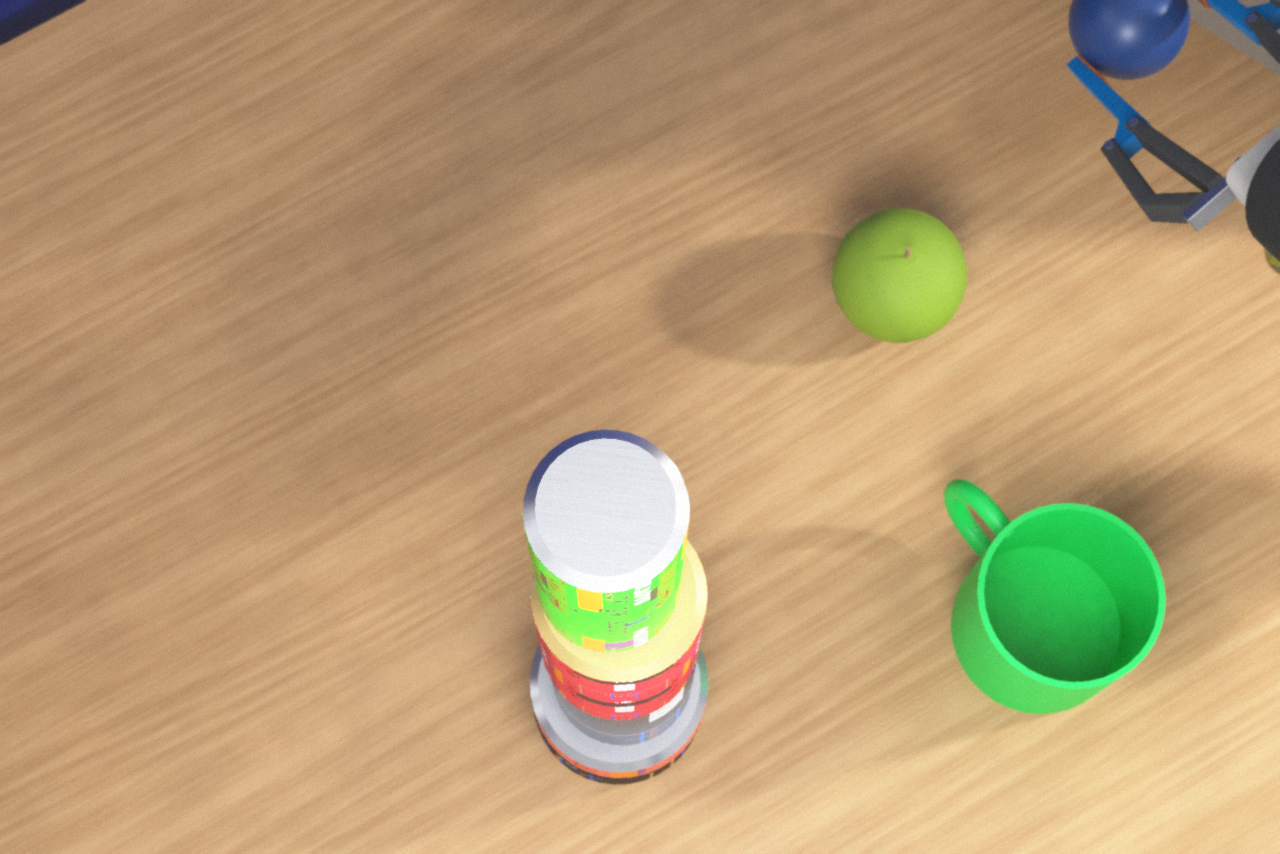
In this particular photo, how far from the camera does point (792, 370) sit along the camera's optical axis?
1.218 meters

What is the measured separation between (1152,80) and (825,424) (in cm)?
26.3

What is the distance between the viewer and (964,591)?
1147mm

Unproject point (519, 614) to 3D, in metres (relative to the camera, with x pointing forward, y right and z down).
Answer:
(1.185, -0.061, 0.095)

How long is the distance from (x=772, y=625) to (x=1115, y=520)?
0.610 feet

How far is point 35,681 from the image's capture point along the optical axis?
117.5 centimetres

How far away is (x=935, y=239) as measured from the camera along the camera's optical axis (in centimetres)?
117.3

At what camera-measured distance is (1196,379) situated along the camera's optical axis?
3.995 ft

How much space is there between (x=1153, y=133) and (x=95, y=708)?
0.586 meters

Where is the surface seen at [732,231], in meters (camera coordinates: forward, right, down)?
(1.236, 0.049, -0.103)

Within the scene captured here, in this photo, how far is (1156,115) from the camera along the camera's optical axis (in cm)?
125.4

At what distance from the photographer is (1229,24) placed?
1246mm

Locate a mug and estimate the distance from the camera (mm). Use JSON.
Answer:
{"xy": [1051, 601], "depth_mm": 1184}

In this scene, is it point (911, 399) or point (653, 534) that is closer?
point (653, 534)

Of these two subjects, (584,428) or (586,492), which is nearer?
(586,492)

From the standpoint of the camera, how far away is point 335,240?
4.047ft

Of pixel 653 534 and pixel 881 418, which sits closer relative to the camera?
pixel 653 534

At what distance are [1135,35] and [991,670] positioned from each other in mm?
308
